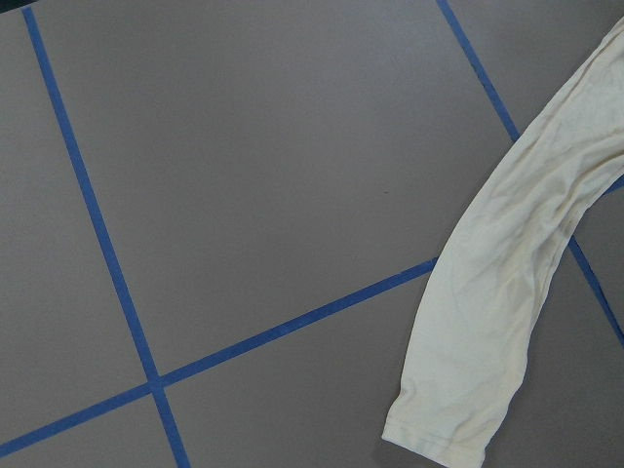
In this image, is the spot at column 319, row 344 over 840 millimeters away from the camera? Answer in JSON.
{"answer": false}
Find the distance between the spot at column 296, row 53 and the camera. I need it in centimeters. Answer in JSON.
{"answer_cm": 45.6}
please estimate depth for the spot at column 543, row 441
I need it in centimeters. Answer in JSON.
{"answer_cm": 39.0}
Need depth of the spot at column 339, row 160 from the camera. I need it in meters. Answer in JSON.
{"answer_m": 0.435}
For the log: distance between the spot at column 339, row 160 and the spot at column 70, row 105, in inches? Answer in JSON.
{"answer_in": 10.4}
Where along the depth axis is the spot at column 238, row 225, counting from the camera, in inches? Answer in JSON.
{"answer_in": 16.4}
